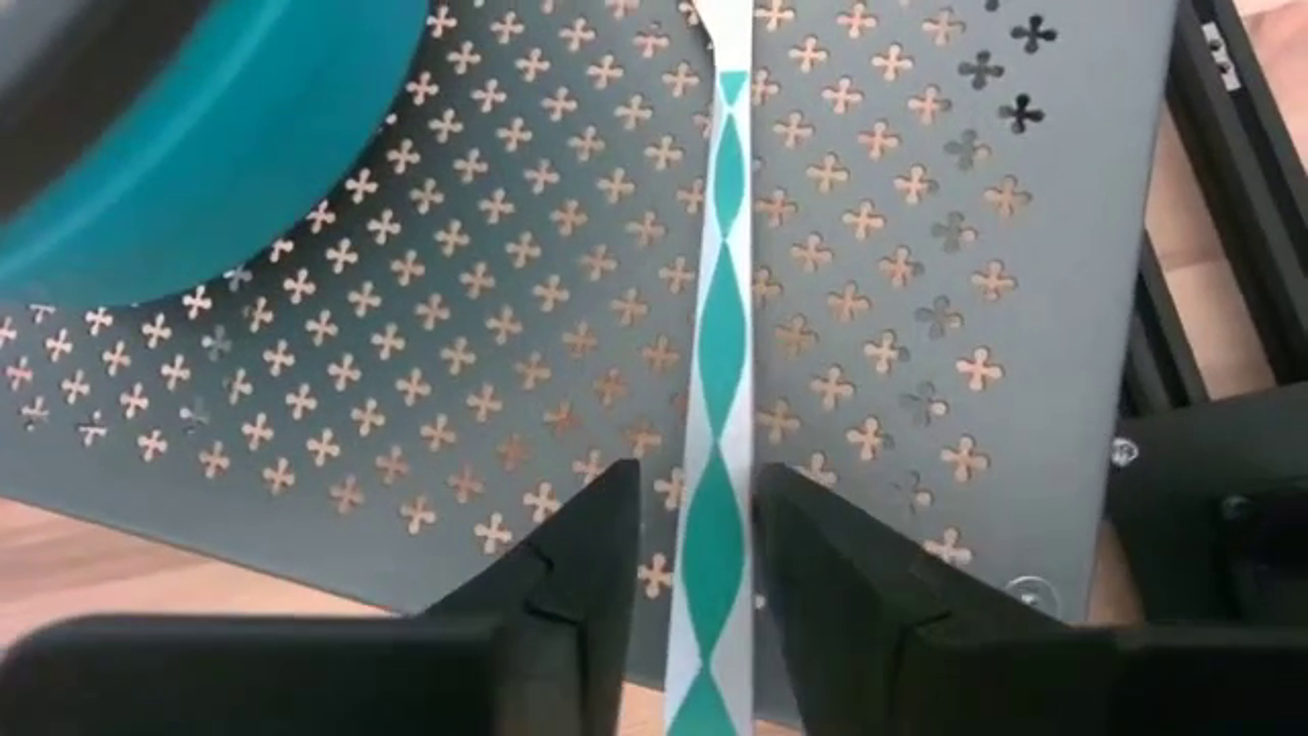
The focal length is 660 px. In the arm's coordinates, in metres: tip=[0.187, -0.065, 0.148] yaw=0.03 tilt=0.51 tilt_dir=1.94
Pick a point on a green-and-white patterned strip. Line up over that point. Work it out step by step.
Green-and-white patterned strip: at (716, 348)
Where the gripper would land: (715, 483)
Offset right in the picture ≈ 0.000 m
Offset up in the picture ≈ 0.024 m
Picture right, in the arm's axes = (cos(yaw), sin(yaw)) = (cos(0.03), sin(0.03)) = (1.000, 0.030)
Picture up, in the arm's axes = (-sin(yaw), cos(yaw)) = (-0.030, 1.000)
Move = offset right · picture right + offset up · picture up = 0.000 · (1.000, 0.030) + 0.024 · (-0.030, 1.000) = (-0.001, 0.024) m
Target = tip + move = (0.187, -0.065) + (-0.001, 0.024) = (0.186, -0.041) m
Length of the move = √((-0.001)² + 0.024²) = 0.024 m
Lined up to begin with (within 0.02 m)? 0.024 ≥ 0.02, so no
